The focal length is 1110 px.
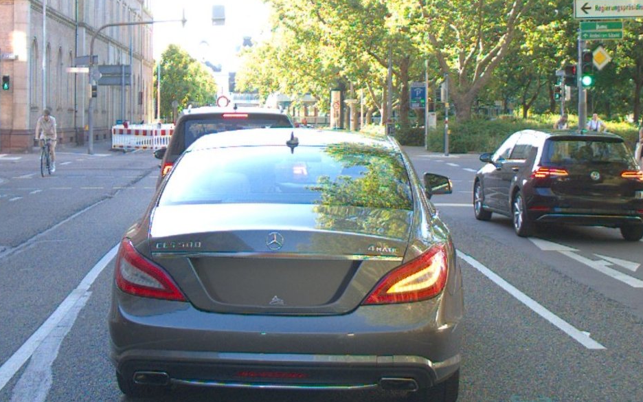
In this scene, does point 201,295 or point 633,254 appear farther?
point 633,254

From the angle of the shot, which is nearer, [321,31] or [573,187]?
[573,187]

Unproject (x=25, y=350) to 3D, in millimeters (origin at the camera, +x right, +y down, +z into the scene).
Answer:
(-2001, 955, 7503)

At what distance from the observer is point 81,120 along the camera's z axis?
55928mm

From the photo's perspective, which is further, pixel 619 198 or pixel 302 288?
pixel 619 198

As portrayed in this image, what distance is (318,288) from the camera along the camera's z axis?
5.16m

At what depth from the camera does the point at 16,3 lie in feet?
142

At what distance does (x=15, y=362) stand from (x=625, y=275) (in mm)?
6709

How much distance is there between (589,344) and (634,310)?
1.76m

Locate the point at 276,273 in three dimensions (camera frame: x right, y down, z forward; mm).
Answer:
(-210, 315, 5148)

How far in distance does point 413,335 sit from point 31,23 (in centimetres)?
4097

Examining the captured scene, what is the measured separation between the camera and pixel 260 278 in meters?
5.18

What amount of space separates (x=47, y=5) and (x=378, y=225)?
4589 centimetres

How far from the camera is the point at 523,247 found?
1388cm

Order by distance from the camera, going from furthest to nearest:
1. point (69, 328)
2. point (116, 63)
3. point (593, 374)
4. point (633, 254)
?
point (116, 63) > point (633, 254) > point (69, 328) > point (593, 374)

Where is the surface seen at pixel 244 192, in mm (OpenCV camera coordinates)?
(-413, -48, 5935)

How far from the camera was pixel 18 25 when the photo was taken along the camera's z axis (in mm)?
43261

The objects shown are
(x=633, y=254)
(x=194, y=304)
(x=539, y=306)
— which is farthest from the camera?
(x=633, y=254)

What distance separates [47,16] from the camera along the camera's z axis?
47371 mm

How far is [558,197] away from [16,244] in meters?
6.93

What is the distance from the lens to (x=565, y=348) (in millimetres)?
7702

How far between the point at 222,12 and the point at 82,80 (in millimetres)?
11707

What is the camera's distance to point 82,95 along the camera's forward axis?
55860 millimetres
